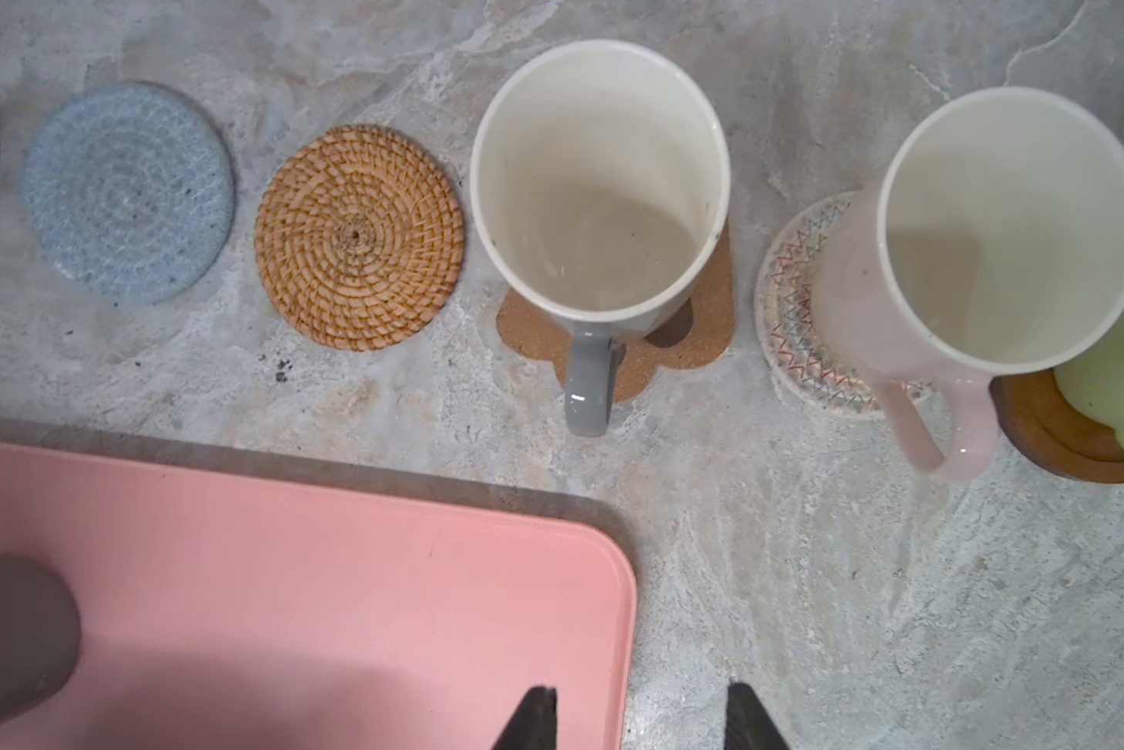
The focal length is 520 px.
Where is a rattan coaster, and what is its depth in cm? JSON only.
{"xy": [358, 237], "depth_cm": 27.4}
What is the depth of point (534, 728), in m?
0.081
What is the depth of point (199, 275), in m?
0.274
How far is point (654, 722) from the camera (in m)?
0.268
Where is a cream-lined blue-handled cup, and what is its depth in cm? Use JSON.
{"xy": [596, 104], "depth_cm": 17.9}
